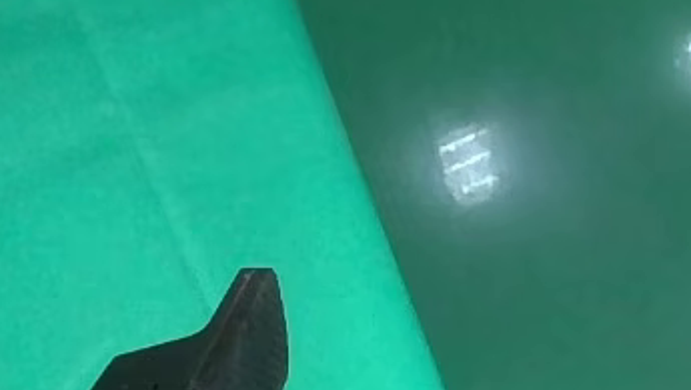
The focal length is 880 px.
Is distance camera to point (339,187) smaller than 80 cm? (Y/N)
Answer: Y.
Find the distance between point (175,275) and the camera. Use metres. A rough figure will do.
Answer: 0.43 m.
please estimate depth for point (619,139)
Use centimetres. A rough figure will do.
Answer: 57 cm.
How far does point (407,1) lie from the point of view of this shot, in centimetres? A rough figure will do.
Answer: 50 cm.
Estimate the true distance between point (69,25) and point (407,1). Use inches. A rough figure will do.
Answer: 7 in.
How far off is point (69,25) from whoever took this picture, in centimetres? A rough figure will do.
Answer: 42 cm.
